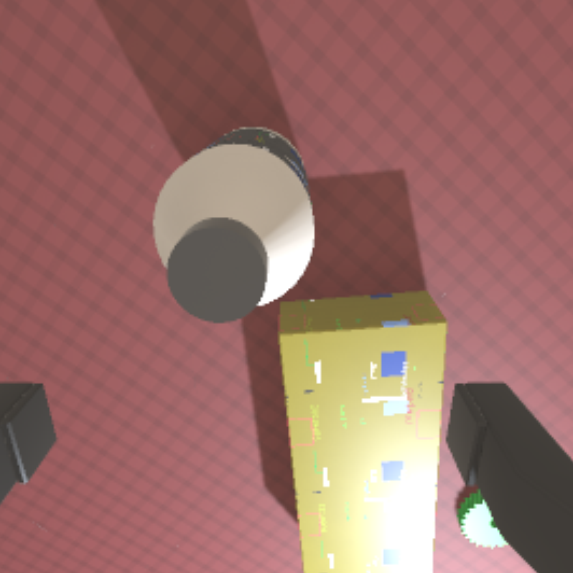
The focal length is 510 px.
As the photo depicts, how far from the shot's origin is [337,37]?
28.6 centimetres

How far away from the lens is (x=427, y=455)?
31.6 cm

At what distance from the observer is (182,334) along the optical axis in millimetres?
344

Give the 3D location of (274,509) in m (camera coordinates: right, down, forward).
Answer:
(-0.009, 0.186, 0.396)

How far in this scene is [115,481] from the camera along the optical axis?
0.388m

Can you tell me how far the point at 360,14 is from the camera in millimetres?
282

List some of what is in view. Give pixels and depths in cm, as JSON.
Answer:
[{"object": "box", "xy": [365, 431], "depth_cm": 31.1}, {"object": "bottle", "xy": [225, 248], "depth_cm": 15.1}, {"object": "gear", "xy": [479, 522], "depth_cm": 38.3}]

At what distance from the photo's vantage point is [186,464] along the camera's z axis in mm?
382

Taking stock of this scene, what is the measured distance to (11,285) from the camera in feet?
1.096

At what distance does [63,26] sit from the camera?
0.286 meters
